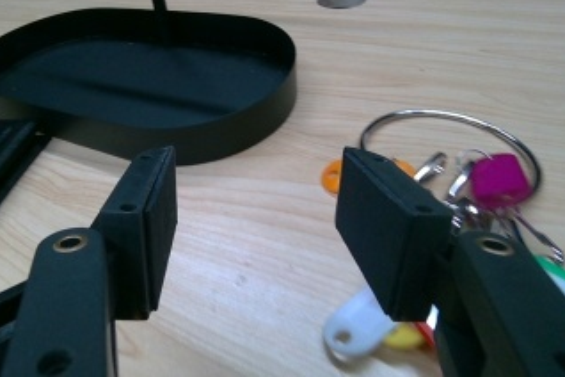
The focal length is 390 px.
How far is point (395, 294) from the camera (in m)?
0.078
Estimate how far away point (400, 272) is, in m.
0.076
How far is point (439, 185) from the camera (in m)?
0.198
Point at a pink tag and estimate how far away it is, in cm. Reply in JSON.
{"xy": [500, 185], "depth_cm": 17.5}
